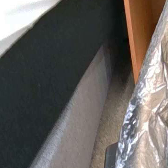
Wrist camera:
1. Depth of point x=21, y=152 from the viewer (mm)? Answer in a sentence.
The depth of point x=21, y=152 is 378 millimeters.
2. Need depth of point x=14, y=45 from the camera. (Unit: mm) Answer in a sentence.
From the lens, point x=14, y=45 is about 351 millimeters away.
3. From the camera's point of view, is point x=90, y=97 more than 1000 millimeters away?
No.
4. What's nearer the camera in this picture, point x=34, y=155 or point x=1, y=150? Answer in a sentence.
Of point x=34, y=155 and point x=1, y=150, the shallower in depth is point x=1, y=150.
